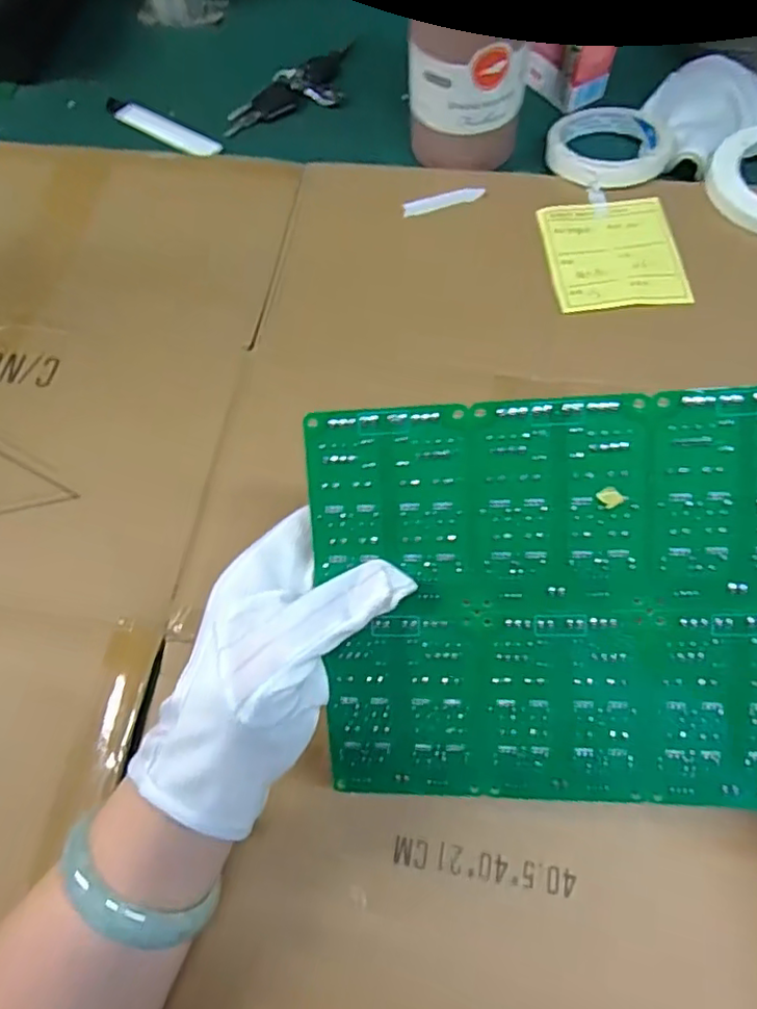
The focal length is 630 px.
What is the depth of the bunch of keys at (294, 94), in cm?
59.4
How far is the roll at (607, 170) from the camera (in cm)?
52.2
